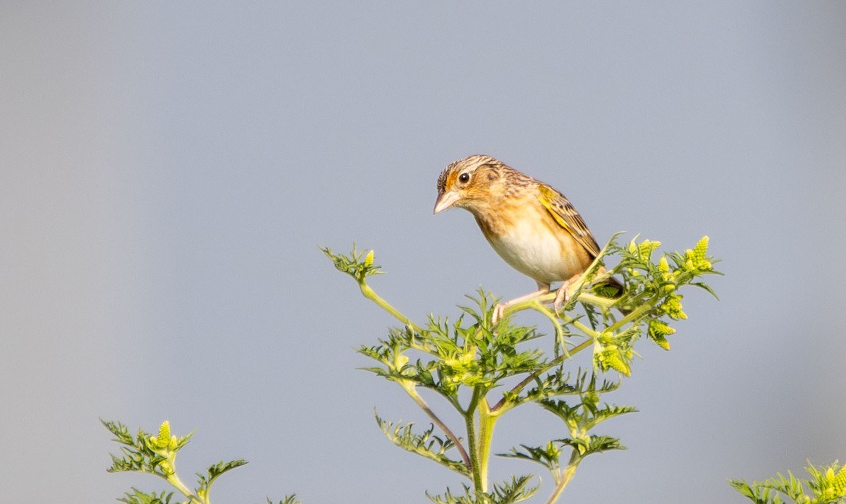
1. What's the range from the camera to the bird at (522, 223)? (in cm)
56.0 centimetres
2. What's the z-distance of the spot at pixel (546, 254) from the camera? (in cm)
54.8 centimetres
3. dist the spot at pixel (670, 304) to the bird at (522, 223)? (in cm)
16.9 centimetres
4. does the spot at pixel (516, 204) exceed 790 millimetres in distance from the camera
no
